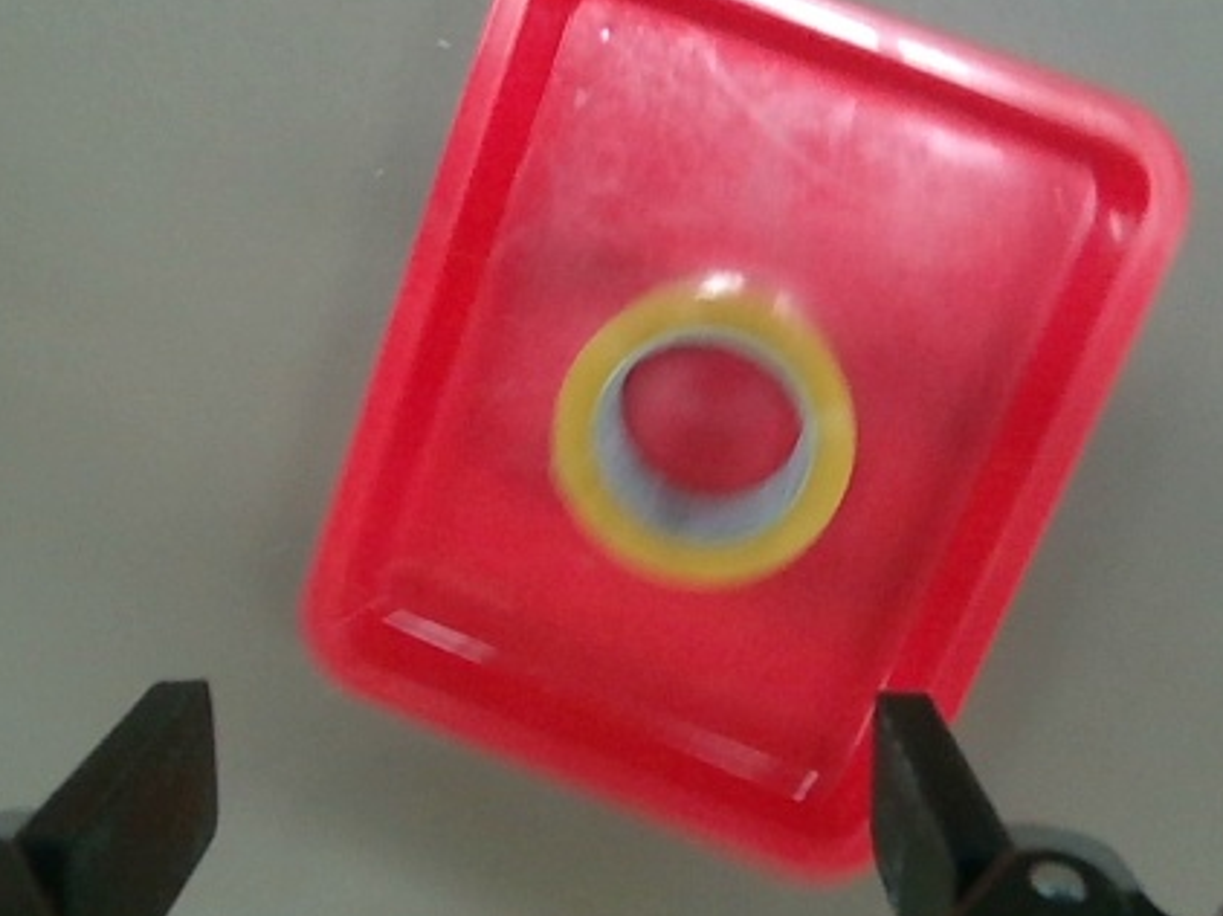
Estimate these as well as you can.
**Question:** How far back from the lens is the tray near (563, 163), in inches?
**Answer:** I'd say 17.8 in.

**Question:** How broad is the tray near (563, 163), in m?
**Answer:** Probably around 0.265 m.

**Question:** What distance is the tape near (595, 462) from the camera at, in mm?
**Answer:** Looks like 456 mm.

